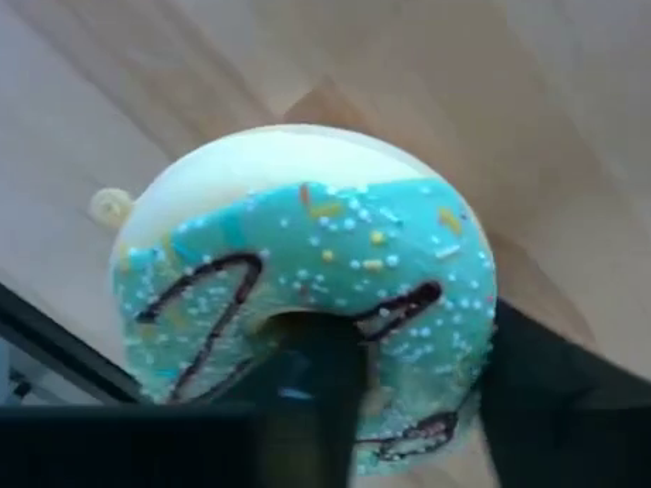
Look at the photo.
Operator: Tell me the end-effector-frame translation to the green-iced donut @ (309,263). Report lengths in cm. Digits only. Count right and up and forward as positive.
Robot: -2.1, 2.6, -2.9
